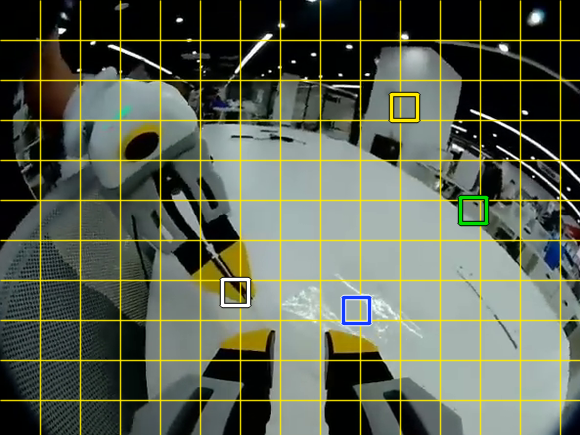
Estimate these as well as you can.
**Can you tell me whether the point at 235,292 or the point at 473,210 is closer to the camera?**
The nearer to the camera, of the point at 235,292 and the point at 473,210, is the point at 235,292.

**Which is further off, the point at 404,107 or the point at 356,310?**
Comparing the point at 356,310 and the point at 404,107, the more distant object is the point at 404,107.

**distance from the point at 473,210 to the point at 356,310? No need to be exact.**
Between the point at 473,210 and the point at 356,310, the distance is 204 centimetres.

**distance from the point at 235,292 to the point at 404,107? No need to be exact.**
The estimated distance from the point at 404,107 to the point at 235,292 is 253 centimetres.

